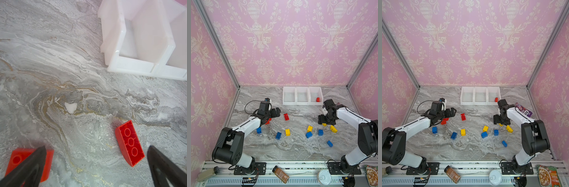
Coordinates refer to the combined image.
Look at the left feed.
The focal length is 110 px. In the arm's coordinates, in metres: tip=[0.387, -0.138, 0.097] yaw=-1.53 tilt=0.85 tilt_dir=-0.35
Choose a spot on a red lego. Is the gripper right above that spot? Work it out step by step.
Red lego: pixel (129, 143)
Going straight down, the gripper lands at: (74, 141)
Error right in the picture ≈ 0.097 m
Error up in the picture ≈ -0.007 m
Picture right, in the arm's axes = (cos(yaw), sin(yaw)) = (cos(-1.53), sin(-1.53)) = (0.041, -0.999)
Picture up, in the arm's axes = (-sin(yaw), cos(yaw)) = (0.999, 0.041)
Move = error right × picture right + error up × picture up = 0.097 × (0.041, -0.999) + (-0.007) × (0.999, 0.041) = (-0.003, -0.097) m
Goal = tip + move = (0.387, -0.138) + (-0.003, -0.097) = (0.384, -0.235) m
Distance to move = √((-0.003)² + (-0.097)²) = 0.097 m
Lined up (within 0.02 m)? 0.097 ≥ 0.02, so no
